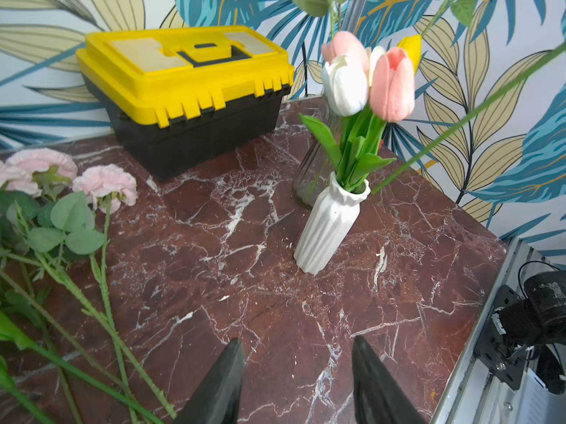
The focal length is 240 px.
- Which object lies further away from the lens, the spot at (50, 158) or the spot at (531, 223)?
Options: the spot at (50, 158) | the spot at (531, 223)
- the spot at (531, 223)
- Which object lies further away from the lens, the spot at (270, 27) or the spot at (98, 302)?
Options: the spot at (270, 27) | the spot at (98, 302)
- the spot at (270, 27)
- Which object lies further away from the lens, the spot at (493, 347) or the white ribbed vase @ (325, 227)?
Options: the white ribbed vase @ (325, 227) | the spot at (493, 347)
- the spot at (493, 347)
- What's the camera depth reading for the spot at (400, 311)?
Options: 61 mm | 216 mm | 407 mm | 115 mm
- 407 mm
